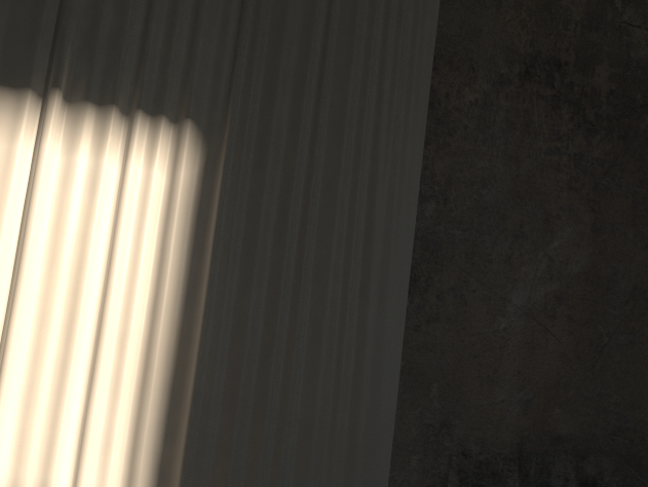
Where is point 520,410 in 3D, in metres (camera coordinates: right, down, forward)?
(1.62, 1.37, 7.39)

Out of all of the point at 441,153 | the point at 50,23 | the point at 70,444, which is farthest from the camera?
the point at 441,153

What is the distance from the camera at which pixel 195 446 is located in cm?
660

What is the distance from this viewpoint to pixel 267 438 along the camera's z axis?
668 centimetres

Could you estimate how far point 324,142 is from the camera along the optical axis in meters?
7.49

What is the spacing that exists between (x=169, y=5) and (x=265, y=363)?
2.97m

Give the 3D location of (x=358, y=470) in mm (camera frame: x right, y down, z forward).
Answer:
(272, 1733, 6789)

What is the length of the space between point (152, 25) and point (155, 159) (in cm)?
110

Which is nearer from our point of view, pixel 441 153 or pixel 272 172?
pixel 272 172

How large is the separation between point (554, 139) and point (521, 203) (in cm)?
68

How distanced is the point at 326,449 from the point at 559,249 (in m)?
2.70

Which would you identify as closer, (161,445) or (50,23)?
(161,445)

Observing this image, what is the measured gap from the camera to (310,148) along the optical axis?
7414 mm

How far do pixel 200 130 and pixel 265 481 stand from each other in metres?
2.79

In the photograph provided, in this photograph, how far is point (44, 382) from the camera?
21.2ft

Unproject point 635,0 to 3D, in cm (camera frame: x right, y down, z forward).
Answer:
(280, -216, 864)

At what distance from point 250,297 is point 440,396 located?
1751 millimetres

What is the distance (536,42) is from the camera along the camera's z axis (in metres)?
8.30

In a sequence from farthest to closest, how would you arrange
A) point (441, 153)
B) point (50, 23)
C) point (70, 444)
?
point (441, 153)
point (50, 23)
point (70, 444)

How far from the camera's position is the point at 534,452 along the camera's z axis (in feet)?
24.0

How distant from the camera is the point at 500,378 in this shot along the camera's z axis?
292 inches

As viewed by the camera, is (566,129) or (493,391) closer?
(493,391)

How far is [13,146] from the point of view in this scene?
6.87 m
